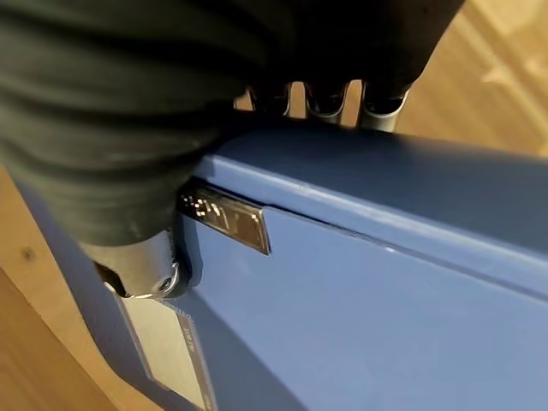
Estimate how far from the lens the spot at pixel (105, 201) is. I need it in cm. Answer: 6.7 centimeters
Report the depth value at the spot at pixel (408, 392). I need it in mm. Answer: 71 millimeters
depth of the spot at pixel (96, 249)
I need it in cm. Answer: 7.6 centimeters
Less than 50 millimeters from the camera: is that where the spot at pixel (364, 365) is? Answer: No
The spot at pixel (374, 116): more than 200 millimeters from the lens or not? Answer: No
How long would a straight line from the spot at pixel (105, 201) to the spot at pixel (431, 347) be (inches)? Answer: 3.4 inches
